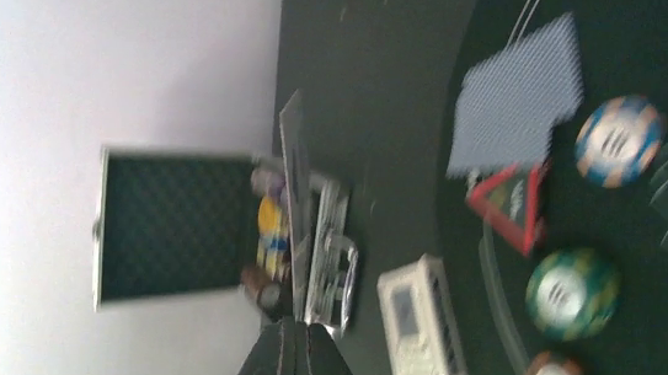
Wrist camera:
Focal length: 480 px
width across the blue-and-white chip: 0.049 m
